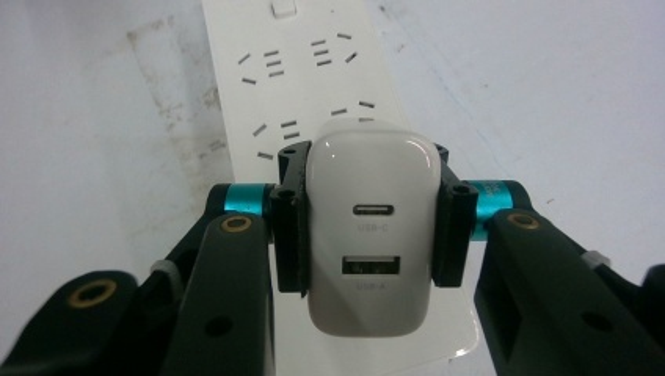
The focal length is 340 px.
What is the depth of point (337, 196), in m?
0.089
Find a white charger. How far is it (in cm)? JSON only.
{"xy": [372, 182], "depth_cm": 8.8}
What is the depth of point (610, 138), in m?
0.191
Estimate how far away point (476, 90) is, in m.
0.200
